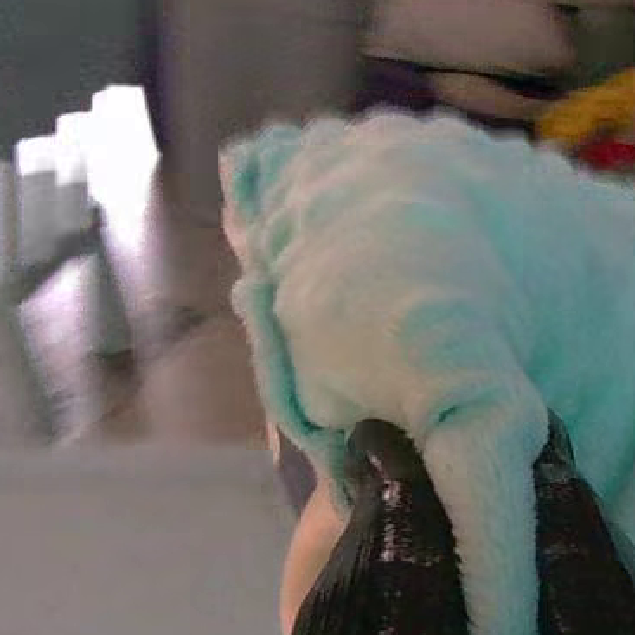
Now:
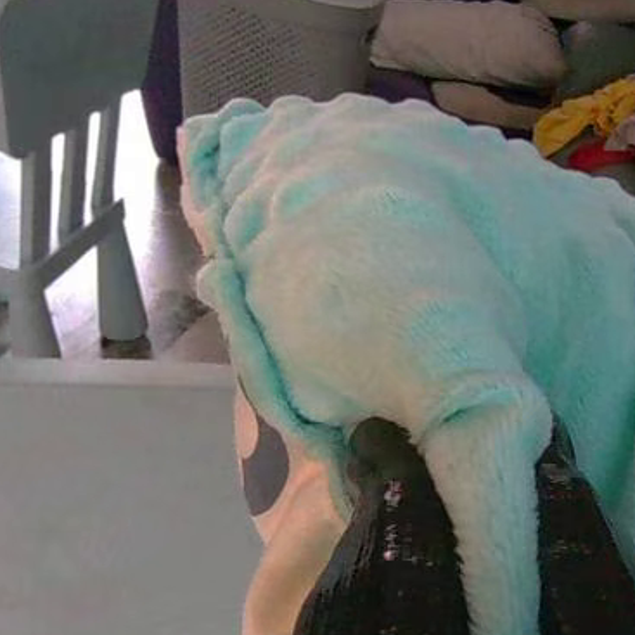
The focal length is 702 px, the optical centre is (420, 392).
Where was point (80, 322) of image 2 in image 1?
[64, 335]
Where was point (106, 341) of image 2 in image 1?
[91, 356]
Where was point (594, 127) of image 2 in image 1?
[608, 120]
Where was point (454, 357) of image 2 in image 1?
moved
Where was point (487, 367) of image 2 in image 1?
moved
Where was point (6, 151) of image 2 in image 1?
out of view
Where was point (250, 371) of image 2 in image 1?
moved
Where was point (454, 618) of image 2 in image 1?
on the gripper
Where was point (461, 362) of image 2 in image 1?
moved
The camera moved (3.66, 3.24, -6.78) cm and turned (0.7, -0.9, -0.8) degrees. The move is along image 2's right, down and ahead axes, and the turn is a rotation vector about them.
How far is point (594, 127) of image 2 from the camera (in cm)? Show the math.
Match in image 1: (608, 120)
Lens distortion: small
Corrected for the turn = (608, 120) rotated by (-0.7, 0.9, 0.8) degrees = (623, 131)
Disparity in x = 623 - 594 = 29 px
Pixels from centre = 623 - 420 = 203 px
Depth = (focal length * move right - pixels from centre * move ahead) / disparity = (702 * 3.66 - 203 * (-6.78)) / 29 = (2569.32 - (-1376.34)) / 29 = 3945.66 / 29 = 136.1 cm
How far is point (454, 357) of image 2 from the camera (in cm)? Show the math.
Match in image 1: it moved, so can't triangulate
Depth by eye: about 7.9 cm
